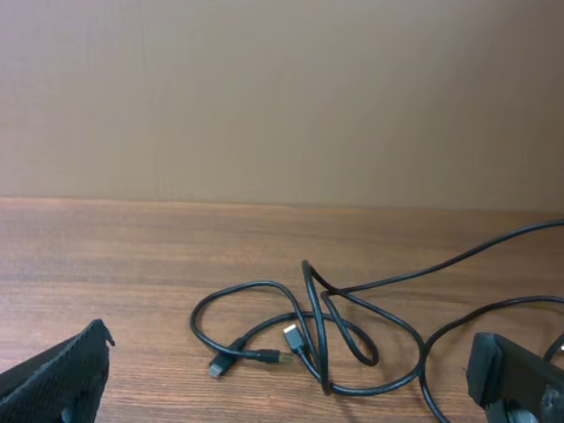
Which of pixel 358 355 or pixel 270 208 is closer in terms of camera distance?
pixel 358 355

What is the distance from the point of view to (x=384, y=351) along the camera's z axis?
343 mm

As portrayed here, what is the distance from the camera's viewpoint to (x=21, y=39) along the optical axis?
54.8 cm

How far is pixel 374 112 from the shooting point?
0.572 meters

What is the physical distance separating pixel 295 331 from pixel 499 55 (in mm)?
483

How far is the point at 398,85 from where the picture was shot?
0.554 metres

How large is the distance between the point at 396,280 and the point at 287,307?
136 mm

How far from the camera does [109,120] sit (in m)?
0.595

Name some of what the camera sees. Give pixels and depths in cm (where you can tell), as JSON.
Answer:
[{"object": "plain beige wall", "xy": [274, 95], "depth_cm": 56.8}, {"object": "thin black looped cables", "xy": [394, 317]}]

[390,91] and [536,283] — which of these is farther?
[390,91]

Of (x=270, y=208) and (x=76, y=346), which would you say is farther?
(x=270, y=208)

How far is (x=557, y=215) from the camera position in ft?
2.028

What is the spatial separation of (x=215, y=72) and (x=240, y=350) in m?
0.397

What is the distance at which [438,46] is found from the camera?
20.80 inches

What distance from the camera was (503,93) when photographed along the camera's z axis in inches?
21.74

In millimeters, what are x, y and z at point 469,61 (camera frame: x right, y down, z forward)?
(270, -215, 535)

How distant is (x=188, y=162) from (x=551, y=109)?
56.8 cm

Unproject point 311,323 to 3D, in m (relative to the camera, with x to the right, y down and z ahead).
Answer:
(0.030, 0.111, 0.377)
